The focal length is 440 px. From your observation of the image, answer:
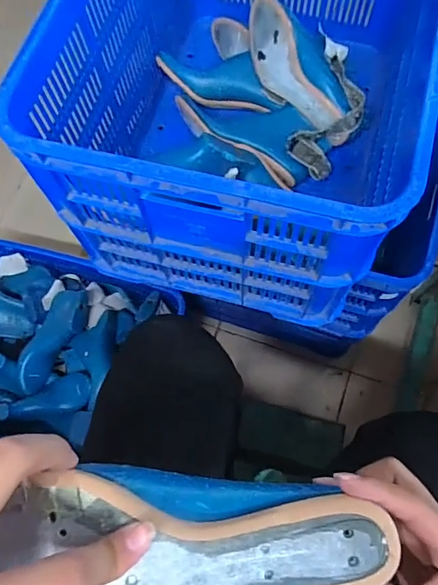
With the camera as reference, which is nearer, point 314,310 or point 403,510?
point 403,510

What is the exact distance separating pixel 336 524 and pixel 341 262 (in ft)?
1.02

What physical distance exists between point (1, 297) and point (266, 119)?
2.438 ft

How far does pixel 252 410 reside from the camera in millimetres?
1311

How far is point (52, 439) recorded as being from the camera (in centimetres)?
21.3

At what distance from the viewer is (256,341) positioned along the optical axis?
1276 millimetres

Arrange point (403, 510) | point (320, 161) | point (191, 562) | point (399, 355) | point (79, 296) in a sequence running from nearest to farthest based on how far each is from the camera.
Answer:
point (191, 562) → point (403, 510) → point (320, 161) → point (79, 296) → point (399, 355)

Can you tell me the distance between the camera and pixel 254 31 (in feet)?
2.35

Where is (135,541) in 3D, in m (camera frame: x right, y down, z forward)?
(-0.040, 0.118, 0.206)

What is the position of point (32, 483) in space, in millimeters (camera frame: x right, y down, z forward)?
(-99, 102, 233)

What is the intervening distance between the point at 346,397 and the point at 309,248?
89.8cm

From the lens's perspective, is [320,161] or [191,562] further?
[320,161]

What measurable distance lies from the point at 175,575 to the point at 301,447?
111.1 cm

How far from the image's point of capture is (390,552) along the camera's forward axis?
0.788 feet

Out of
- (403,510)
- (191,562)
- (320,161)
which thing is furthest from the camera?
(320,161)

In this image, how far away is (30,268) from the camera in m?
1.14

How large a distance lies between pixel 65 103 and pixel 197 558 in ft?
1.71

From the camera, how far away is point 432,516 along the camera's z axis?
26.0 cm

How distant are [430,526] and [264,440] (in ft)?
3.56

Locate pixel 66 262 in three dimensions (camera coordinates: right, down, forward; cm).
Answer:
(-39.1, -7.6, 114.4)

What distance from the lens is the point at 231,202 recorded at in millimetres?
423

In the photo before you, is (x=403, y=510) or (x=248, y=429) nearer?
(x=403, y=510)

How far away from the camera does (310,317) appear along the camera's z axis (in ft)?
2.15
